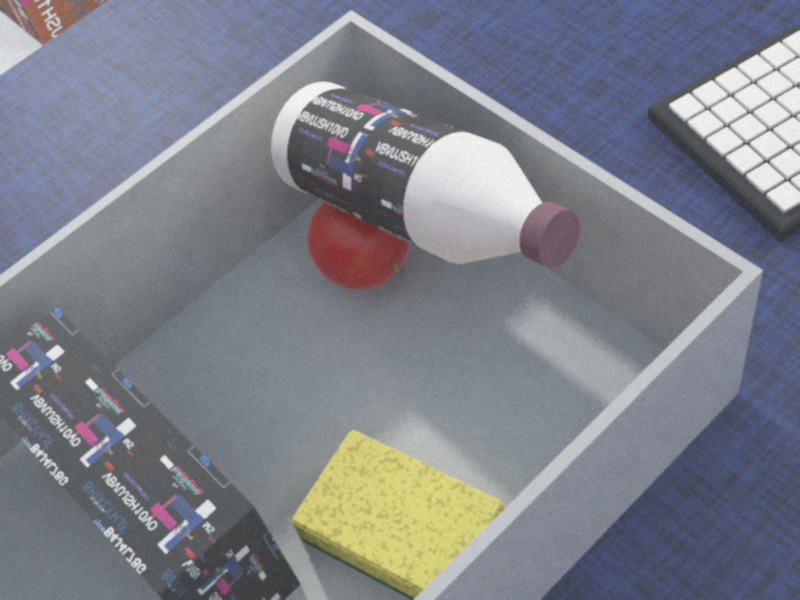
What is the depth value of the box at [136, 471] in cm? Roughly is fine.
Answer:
Approximately 57 centimeters.
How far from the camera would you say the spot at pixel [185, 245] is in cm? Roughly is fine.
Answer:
Approximately 71 centimeters.
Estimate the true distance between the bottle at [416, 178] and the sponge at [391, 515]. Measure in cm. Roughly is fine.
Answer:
Approximately 18 centimeters.
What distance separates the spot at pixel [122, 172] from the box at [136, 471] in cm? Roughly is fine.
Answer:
Approximately 32 centimeters.
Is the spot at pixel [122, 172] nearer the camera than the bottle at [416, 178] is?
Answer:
No.
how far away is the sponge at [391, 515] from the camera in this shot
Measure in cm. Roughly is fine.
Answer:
Approximately 62 centimeters.
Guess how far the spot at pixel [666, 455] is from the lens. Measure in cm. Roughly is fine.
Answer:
Approximately 63 centimeters.
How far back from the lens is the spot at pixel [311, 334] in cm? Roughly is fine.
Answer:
Approximately 72 centimeters.
